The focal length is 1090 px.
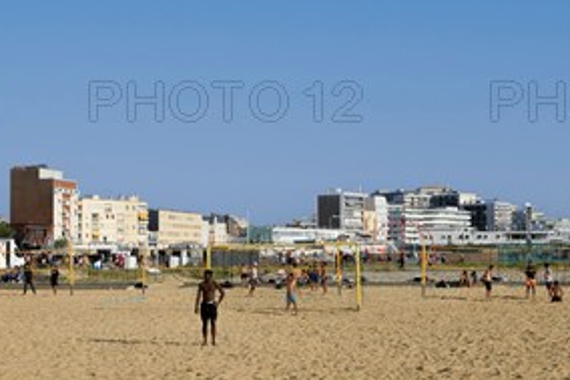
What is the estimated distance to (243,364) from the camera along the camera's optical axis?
1615 centimetres

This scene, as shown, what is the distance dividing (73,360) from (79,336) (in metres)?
4.74

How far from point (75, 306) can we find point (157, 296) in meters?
6.59

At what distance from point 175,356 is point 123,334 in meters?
4.77

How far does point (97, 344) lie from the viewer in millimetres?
19675

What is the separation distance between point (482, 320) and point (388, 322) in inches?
85.8

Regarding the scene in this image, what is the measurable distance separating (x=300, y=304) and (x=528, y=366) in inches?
744

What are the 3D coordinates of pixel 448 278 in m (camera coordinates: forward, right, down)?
(57.33, 8.59, 4.64)

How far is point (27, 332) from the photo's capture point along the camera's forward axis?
2260cm

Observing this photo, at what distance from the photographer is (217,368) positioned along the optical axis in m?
15.7

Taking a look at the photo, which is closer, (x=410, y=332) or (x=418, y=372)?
(x=418, y=372)

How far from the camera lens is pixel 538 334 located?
816 inches

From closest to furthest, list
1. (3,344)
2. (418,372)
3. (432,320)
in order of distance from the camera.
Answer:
(418,372), (3,344), (432,320)

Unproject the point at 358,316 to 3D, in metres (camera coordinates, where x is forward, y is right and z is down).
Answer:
(27.47, 1.84, 3.18)

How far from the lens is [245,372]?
15.2 m

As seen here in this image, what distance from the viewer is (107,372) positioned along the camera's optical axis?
1530 cm

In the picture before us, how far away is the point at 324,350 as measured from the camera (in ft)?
59.9

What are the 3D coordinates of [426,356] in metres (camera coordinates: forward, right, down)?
(16.84, 2.18, 2.56)

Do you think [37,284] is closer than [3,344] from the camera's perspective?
No

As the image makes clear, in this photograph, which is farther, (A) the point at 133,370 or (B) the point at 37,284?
(B) the point at 37,284

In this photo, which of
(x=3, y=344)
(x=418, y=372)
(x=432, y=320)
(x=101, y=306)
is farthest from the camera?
(x=101, y=306)

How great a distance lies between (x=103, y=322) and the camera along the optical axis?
25610mm

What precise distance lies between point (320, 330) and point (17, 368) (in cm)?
853
